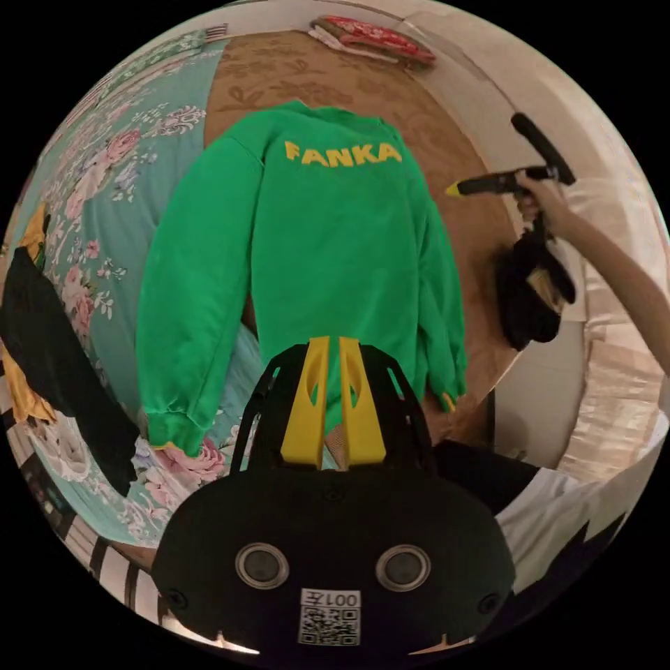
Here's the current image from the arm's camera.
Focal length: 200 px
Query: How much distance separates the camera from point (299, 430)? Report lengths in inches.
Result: Its depth is about 2.7 inches.
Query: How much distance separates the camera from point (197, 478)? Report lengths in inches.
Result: Its depth is about 10.1 inches.
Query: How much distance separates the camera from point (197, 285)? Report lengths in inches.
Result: Its depth is about 9.4 inches.
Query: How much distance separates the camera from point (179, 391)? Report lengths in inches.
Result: Its depth is about 9.3 inches.
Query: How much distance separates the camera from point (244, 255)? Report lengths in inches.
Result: Its depth is about 10.1 inches.
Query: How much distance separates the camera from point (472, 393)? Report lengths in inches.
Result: Its depth is about 18.9 inches.
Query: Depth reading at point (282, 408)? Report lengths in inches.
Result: Estimated at 3.0 inches.
